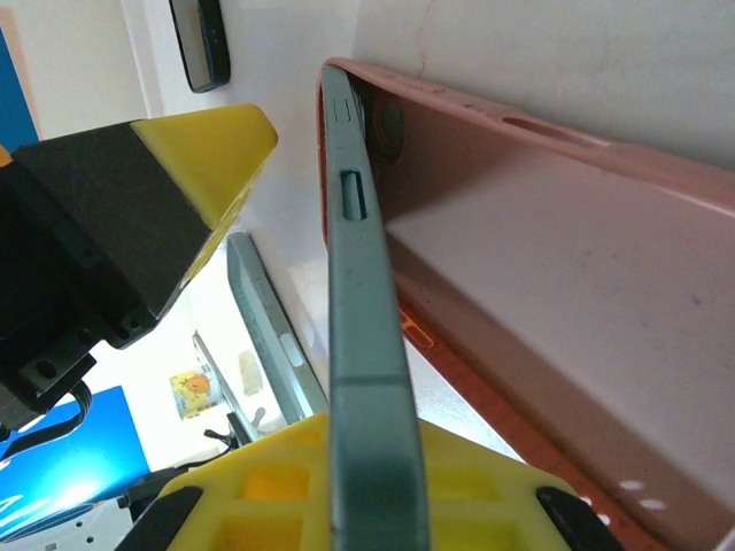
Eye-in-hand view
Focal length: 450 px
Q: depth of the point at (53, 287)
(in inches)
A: 5.3
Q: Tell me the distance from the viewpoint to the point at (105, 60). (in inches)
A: 23.2
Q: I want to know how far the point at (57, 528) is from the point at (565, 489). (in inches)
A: 19.3
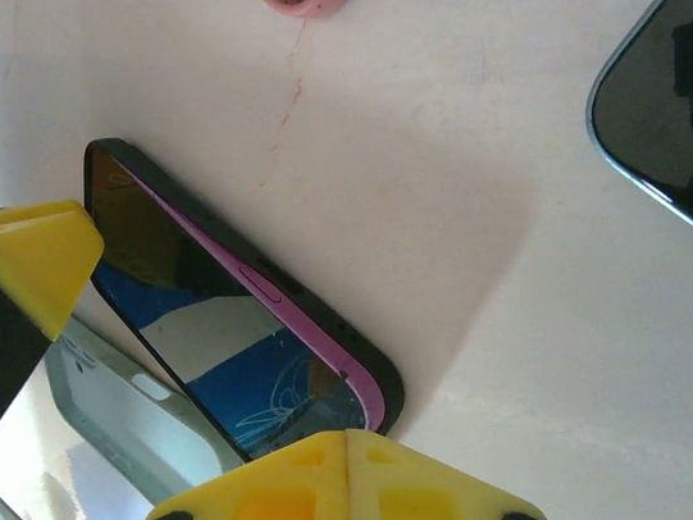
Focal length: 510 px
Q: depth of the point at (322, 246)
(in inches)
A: 5.8
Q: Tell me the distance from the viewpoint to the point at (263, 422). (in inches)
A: 6.5
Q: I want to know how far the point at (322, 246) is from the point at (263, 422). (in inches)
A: 2.5
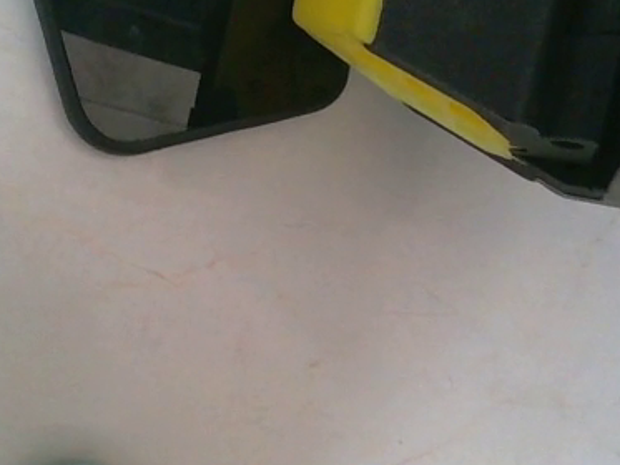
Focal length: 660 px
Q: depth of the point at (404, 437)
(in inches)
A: 7.9
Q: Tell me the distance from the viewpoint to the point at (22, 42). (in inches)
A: 5.5
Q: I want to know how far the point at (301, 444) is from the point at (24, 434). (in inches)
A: 2.9
